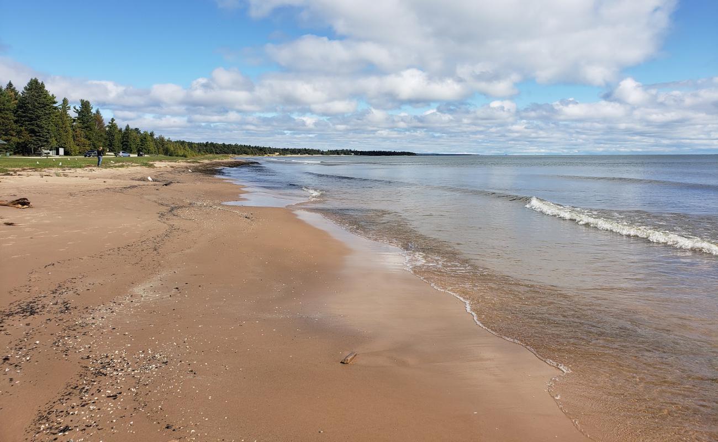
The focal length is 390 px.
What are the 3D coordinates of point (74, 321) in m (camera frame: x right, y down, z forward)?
(-3.71, 1.31, 5.09)

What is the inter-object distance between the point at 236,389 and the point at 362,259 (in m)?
6.24

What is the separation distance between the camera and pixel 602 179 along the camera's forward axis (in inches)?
1806

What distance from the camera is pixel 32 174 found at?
971 inches

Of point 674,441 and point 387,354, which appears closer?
point 674,441

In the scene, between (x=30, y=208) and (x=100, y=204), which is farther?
(x=100, y=204)

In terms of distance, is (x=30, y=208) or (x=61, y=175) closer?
(x=30, y=208)

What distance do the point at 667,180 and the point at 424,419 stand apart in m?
51.3

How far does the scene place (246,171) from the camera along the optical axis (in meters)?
61.2

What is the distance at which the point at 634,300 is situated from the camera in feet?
23.1

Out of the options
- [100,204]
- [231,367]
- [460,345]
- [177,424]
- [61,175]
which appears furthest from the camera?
[61,175]

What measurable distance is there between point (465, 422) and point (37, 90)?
8038 centimetres

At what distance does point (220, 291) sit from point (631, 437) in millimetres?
5820

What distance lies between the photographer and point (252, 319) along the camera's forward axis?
18.5 feet

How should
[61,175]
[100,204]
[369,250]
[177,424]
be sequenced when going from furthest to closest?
[61,175]
[100,204]
[369,250]
[177,424]

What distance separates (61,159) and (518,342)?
55.9 m

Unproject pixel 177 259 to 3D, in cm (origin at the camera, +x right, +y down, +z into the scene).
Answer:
(-396, 84, 852)

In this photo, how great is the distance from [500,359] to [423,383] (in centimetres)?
122

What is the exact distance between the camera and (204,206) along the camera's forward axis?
17828 mm

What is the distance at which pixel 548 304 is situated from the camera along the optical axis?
683 centimetres

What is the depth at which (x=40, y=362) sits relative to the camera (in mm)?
4059

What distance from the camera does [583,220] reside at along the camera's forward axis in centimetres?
1617

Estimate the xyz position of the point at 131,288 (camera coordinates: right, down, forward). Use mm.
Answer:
(-3798, 1121, 6531)
